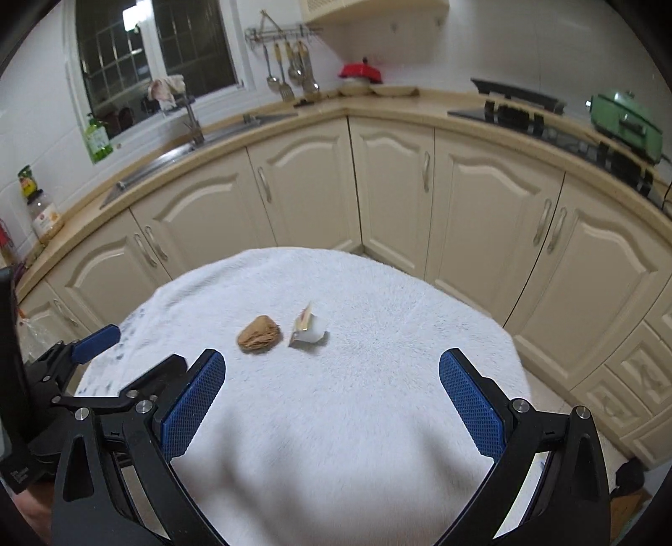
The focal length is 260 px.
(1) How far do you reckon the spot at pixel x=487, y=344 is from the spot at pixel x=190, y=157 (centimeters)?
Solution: Around 84 cm.
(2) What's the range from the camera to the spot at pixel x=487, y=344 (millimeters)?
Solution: Maybe 196 mm.
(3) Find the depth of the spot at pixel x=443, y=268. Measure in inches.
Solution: 36 in.
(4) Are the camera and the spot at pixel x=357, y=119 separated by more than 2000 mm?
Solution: no
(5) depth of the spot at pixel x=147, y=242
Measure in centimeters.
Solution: Around 68 cm.
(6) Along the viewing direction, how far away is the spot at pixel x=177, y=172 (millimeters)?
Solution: Approximately 638 mm.
